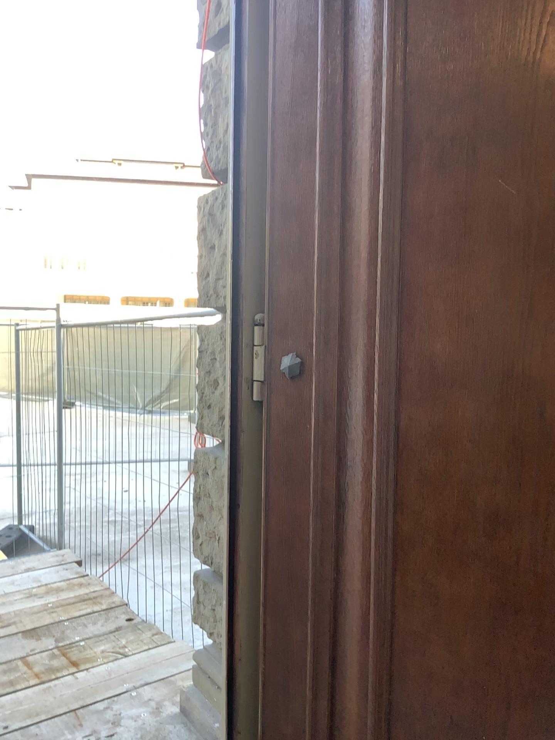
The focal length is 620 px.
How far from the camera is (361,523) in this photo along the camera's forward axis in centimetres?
144

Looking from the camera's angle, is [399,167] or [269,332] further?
[269,332]

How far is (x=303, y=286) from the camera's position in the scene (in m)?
1.53

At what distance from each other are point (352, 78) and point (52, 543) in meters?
4.14

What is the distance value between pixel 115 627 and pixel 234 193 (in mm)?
2578

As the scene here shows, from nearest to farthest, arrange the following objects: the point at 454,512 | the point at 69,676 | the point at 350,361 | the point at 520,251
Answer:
1. the point at 520,251
2. the point at 454,512
3. the point at 350,361
4. the point at 69,676

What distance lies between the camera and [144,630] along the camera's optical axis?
3.29 metres

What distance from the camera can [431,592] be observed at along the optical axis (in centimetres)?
139

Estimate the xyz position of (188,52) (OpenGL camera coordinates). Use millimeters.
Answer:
(-349, 1224, -2436)

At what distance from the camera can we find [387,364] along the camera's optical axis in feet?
4.68

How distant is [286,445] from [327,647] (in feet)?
1.66

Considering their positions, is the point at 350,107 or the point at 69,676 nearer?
the point at 350,107

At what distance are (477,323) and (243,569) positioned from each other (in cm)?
90

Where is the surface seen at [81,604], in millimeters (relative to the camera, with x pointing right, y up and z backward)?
(-1122, -1391, -3543)

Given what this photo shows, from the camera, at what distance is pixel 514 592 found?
1.31 meters

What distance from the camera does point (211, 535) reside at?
2404mm

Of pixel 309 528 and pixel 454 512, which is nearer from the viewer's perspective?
pixel 454 512

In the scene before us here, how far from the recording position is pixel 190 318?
8.20 feet

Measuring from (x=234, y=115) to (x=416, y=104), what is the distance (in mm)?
514

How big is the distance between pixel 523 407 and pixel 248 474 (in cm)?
72

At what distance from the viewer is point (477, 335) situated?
133cm

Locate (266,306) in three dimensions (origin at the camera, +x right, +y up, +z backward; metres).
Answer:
(-0.03, 0.14, -1.60)

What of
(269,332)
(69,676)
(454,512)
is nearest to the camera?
(454,512)
